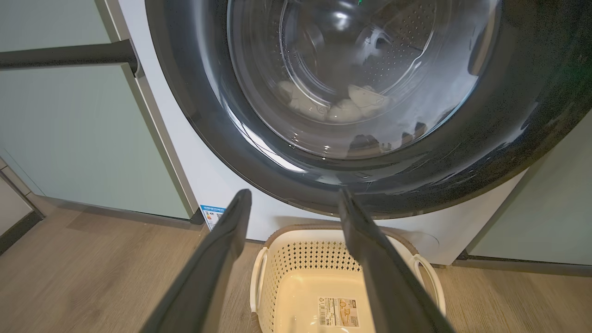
Which of the washing machine door near (194, 116) or pixel (262, 193) is the shorter distance from the camera? Use a full sentence.
Answer:
Measured from the camera, the closer of the washing machine door near (194, 116) and pixel (262, 193) is the washing machine door near (194, 116).
distance from camera to pixel (165, 104)? Tell me briefly.
Answer:
The picture puts pixel (165, 104) at a depth of 38.2 centimeters.
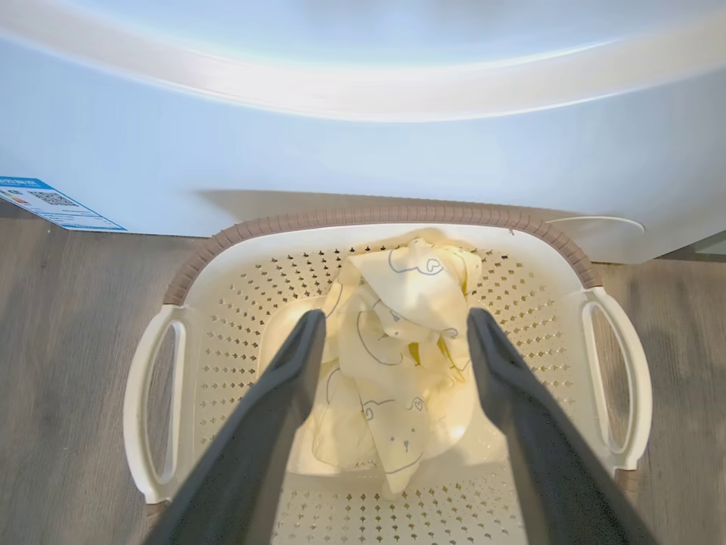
Which of the blue label near (40, 200) or pixel (593, 144) is the shorter distance from the camera? Use a full sentence.
Answer:
Measured from the camera, the closer of the blue label near (40, 200) and pixel (593, 144) is pixel (593, 144).
distance from camera to the cream basket near (384, 216)? Use a full sentence.
Answer:
The picture puts the cream basket near (384, 216) at a depth of 26.2 centimeters.
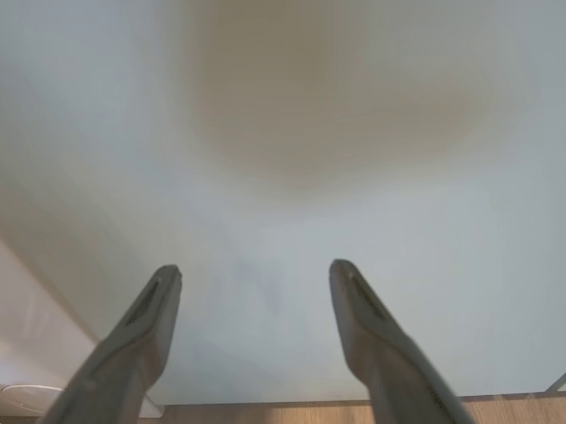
Which of pixel (365, 297) or pixel (144, 265) is the shorter distance from the camera? Use a full sentence.
Answer:
Measured from the camera, the closer of pixel (365, 297) and pixel (144, 265) is pixel (365, 297).
distance from camera to pixel (267, 218)? Tell me briefly.
Answer:
The picture puts pixel (267, 218) at a depth of 19.2 centimeters.
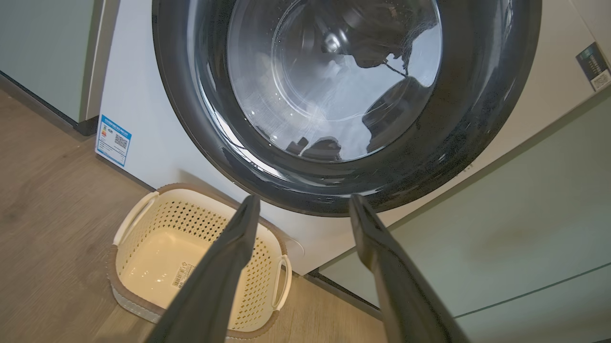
Which of the basket near (143, 209) or the washing machine door near (478, 118) is the shorter distance from the camera? Use a full sentence.
Answer:
Measured from the camera, the closer of the basket near (143, 209) and the washing machine door near (478, 118) is the washing machine door.
distance from camera to pixel (209, 41)? Tell me briefly.
Answer:
The picture puts pixel (209, 41) at a depth of 32.6 centimeters.
